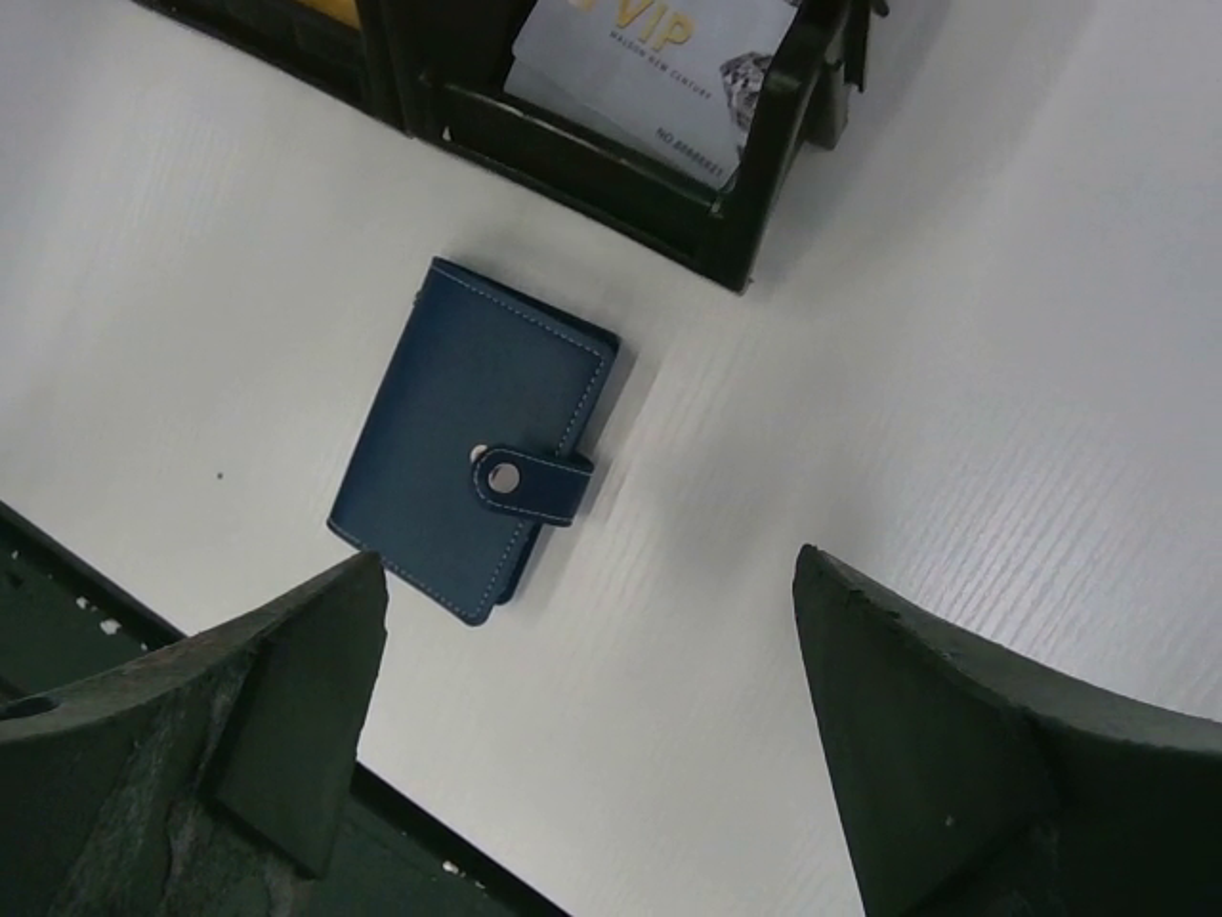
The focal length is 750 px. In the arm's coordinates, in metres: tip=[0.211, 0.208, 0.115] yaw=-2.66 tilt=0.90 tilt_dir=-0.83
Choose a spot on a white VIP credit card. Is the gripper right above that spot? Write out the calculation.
White VIP credit card: pixel (655, 67)
Where the gripper would land: (689, 521)
Offset right in the image ~ -0.009 m
Offset up in the image ~ 0.144 m
Image right, in the arm's axes = (cos(yaw), sin(yaw)) = (cos(-2.66), sin(-2.66)) = (-0.886, -0.463)
Image up, in the arm's axes = (-sin(yaw), cos(yaw)) = (0.463, -0.886)
Move = offset right * image right + offset up * image up = -0.009 * (-0.886, -0.463) + 0.144 * (0.463, -0.886) = (0.075, -0.123) m
Target = tip + move = (0.211, 0.208) + (0.075, -0.123) = (0.286, 0.085) m
Distance to move = sqrt(0.075**2 + (-0.123)**2) = 0.144 m
Lined up (within 0.02 m)? 0.144 >= 0.02, so no
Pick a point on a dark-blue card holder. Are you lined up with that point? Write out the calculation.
Dark-blue card holder: pixel (464, 463)
Where the gripper would land: (689, 521)
Offset right in the image ~ -0.074 m
Offset up in the image ~ 0.018 m
Image right, in the arm's axes = (cos(yaw), sin(yaw)) = (cos(-2.66), sin(-2.66)) = (-0.886, -0.463)
Image up, in the arm's axes = (-sin(yaw), cos(yaw)) = (0.463, -0.886)
Move = offset right * image right + offset up * image up = -0.074 * (-0.886, -0.463) + 0.018 * (0.463, -0.886) = (0.074, 0.018) m
Target = tip + move = (0.211, 0.208) + (0.074, 0.018) = (0.285, 0.226) m
Distance to move = sqrt(0.074**2 + 0.018**2) = 0.076 m
Lined up (within 0.02 m)? 0.076 >= 0.02, so no
